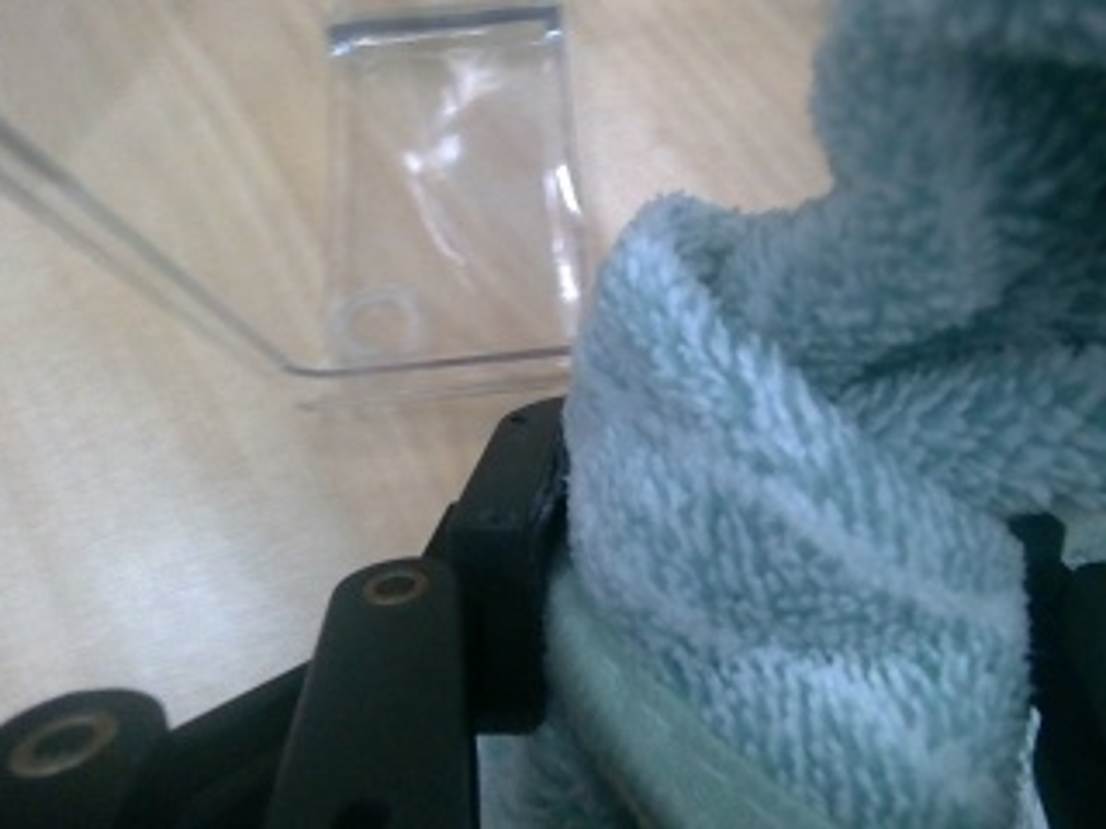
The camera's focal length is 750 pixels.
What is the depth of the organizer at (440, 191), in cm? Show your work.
Physical span ≈ 10.4 cm
Opposite edges: (19, 203), (576, 197)
Span in pixels = √((576 - 19)² + (203 - 197)²) = 557 px
Distance = focal length × physical span / span in pixels = 750 × 10.4 / 557 = 14.0 cm
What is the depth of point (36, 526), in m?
0.121
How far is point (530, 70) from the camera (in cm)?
14.8
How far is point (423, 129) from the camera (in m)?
0.144
